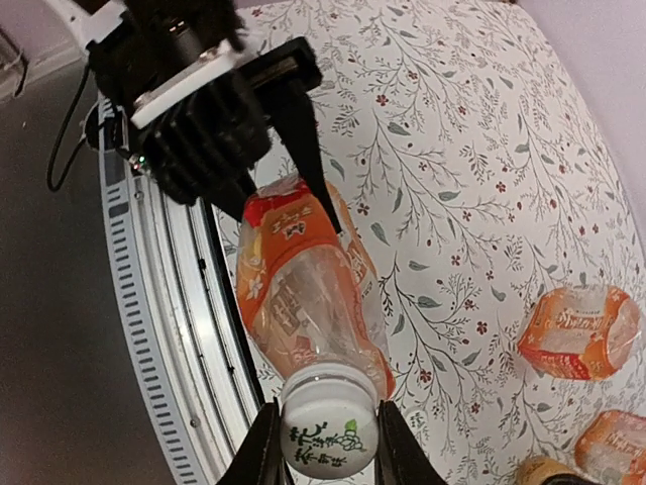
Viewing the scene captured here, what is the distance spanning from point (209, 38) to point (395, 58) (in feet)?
1.31

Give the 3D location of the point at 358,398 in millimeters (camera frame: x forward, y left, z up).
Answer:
(79, -8, -39)

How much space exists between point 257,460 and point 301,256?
0.256 feet

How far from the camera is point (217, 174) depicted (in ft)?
0.30

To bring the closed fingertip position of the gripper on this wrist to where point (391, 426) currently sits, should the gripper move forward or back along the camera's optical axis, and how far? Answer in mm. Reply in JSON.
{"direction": "back", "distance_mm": 19}

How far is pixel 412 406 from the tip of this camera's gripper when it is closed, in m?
0.32

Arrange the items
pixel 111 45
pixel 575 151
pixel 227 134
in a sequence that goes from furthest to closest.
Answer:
pixel 575 151, pixel 111 45, pixel 227 134

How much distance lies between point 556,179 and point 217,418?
58.6 cm

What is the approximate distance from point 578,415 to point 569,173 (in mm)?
392

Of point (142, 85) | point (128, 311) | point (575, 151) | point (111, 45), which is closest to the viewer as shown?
point (111, 45)

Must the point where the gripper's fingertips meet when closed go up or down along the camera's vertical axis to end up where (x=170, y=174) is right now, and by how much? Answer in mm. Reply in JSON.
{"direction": "up", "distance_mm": 71}

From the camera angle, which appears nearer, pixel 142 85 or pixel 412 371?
pixel 142 85

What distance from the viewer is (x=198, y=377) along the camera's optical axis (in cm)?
34.3

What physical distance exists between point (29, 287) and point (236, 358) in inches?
11.69

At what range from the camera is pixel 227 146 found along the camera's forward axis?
0.283ft

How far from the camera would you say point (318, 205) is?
0.468 ft

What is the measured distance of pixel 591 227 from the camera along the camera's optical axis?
451 millimetres

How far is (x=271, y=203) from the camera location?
152 mm

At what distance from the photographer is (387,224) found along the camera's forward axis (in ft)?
1.33

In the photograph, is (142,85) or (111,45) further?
(142,85)

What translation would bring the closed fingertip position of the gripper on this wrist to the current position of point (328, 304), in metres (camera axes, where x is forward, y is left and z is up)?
(0.027, 0.000, 0.030)

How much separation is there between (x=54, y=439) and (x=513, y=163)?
747mm

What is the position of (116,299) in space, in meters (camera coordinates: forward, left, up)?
(0.347, 0.242, -0.069)

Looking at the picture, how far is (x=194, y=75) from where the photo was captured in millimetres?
88

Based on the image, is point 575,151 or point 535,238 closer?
point 535,238

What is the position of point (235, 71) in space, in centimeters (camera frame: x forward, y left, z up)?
(9.2, 2.6, 5.0)

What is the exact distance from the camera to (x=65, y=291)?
339 mm
